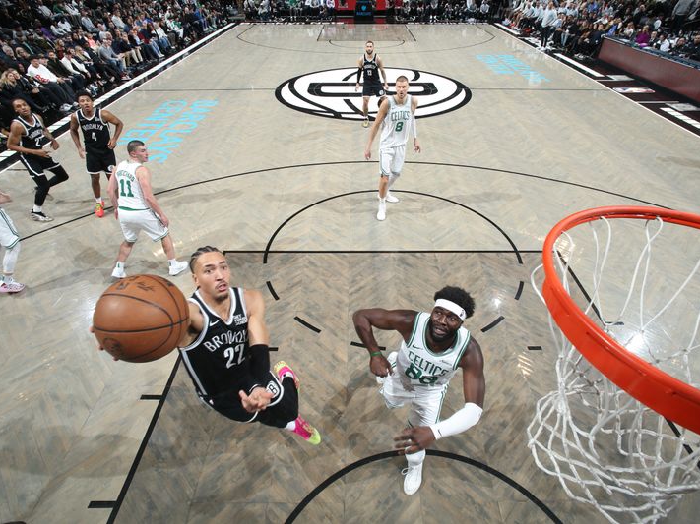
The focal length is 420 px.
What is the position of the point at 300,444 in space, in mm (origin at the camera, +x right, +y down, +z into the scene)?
(-381, 1423, 3241)

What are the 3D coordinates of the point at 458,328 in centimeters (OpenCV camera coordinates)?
(66, 41, 251)

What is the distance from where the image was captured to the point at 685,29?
15055 mm

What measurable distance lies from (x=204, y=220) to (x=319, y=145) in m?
3.16

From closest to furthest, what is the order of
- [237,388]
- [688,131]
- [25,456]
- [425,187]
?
[237,388]
[25,456]
[425,187]
[688,131]

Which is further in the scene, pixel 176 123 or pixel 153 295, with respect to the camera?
pixel 176 123

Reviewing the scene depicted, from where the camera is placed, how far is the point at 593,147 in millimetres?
8112

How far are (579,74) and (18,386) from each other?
1516cm

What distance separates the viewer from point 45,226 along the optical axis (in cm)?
587

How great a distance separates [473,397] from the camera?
7.81ft

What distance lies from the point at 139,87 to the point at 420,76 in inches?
314

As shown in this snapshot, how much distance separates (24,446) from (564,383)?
4047 mm

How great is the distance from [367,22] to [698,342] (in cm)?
2132

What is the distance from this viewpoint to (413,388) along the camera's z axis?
9.47ft

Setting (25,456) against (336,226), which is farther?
(336,226)

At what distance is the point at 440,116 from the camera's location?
31.2 feet

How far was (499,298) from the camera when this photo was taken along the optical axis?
4.54m

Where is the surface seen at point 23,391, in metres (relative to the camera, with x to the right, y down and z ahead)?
(-2.85, 1.13, 3.68)

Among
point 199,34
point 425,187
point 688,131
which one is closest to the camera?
point 425,187

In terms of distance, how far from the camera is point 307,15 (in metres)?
21.1

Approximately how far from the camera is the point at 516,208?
617 cm

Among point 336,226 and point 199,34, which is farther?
point 199,34

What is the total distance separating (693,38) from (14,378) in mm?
17899
